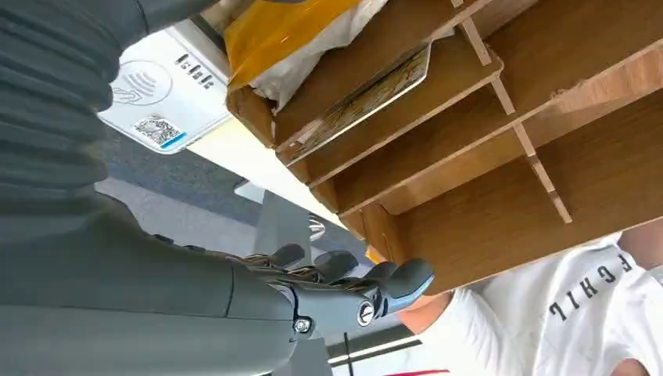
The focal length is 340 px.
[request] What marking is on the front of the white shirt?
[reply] The white shirt has dark capital letters printed across it.
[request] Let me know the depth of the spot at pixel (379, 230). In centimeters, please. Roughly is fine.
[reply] 23 cm.
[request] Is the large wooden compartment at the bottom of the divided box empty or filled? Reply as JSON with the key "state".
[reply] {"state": "empty"}
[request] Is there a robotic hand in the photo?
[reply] Yes, a grey robotic hand is visible on the left side.
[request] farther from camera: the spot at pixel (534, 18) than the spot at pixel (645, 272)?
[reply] No.
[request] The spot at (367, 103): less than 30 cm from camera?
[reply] Yes.
